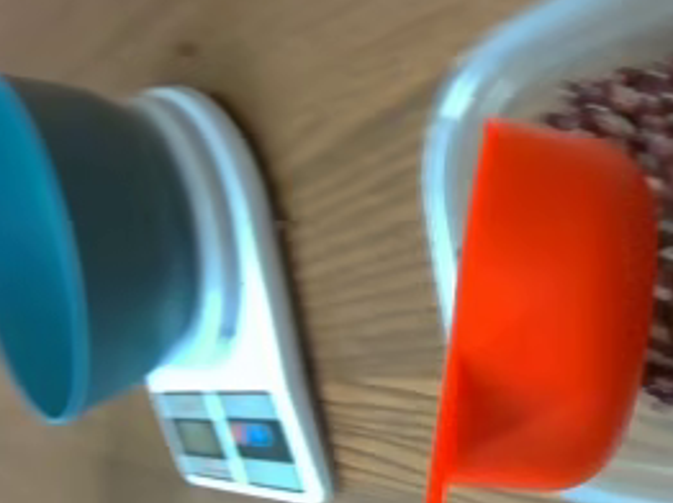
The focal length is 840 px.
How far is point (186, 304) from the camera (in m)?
0.390
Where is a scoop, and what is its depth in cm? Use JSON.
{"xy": [556, 268], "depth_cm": 12.3}
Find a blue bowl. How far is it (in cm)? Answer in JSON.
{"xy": [78, 227], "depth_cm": 33.1}
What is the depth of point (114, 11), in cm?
49.2
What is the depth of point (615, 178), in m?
0.133
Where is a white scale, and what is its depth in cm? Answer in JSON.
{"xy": [232, 396], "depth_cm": 43.6}
